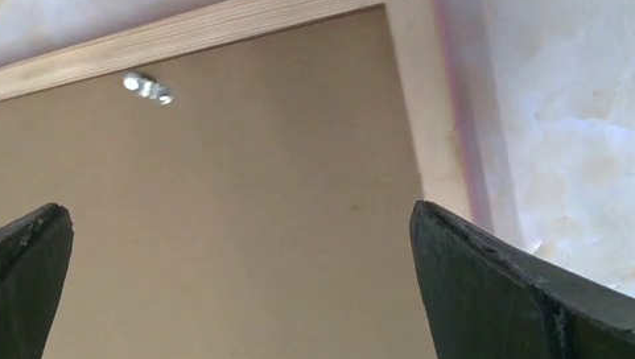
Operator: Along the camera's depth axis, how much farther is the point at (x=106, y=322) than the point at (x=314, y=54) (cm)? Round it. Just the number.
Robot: 9
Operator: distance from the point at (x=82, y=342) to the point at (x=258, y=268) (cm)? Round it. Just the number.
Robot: 13
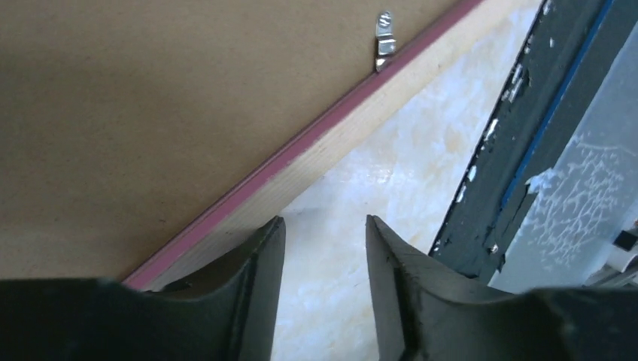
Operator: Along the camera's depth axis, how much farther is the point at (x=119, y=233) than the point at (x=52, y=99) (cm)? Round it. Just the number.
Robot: 3
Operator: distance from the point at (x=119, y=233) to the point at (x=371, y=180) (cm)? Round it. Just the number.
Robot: 12
